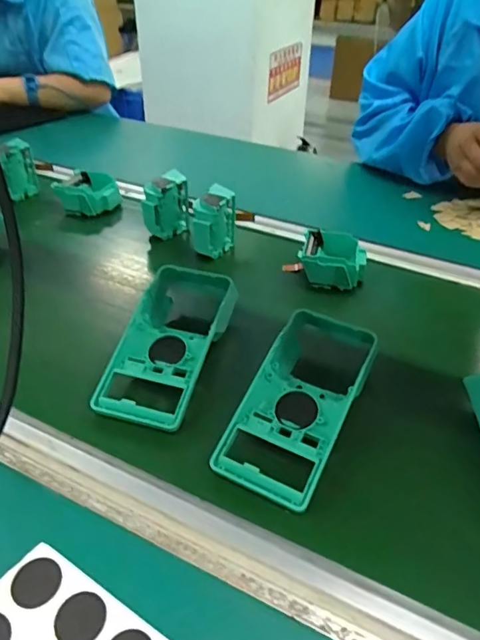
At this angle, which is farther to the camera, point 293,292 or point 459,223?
point 459,223

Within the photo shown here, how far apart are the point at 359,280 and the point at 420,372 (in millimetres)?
163

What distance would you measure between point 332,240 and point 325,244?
0.41 inches

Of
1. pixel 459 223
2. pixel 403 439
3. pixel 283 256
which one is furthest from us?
pixel 459 223

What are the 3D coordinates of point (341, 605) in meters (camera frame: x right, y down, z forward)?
(0.063, 0.178, 0.307)

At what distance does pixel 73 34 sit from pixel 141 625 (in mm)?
1085

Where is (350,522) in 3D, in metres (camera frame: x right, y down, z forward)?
(0.083, 0.152, 0.369)

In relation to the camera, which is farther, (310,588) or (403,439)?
(403,439)

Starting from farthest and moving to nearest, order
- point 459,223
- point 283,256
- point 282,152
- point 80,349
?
point 282,152
point 459,223
point 283,256
point 80,349

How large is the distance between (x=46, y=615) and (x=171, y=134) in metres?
0.90

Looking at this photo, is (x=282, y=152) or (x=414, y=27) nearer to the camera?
(x=414, y=27)

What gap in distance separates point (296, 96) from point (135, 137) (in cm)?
97.1

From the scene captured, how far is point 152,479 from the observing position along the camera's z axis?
38.1 cm

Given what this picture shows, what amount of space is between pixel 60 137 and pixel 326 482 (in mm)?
919

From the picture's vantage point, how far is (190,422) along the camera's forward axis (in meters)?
0.42

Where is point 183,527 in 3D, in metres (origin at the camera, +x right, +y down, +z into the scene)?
(-0.040, 0.146, 0.345)

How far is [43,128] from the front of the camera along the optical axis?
1.02m

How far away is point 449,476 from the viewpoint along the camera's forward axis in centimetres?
39.8

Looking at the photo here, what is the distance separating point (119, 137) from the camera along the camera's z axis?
1.03 metres

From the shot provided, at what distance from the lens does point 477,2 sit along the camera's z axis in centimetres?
70.8

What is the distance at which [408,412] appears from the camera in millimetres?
433

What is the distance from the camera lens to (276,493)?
1.187 feet

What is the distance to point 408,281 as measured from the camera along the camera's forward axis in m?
0.61
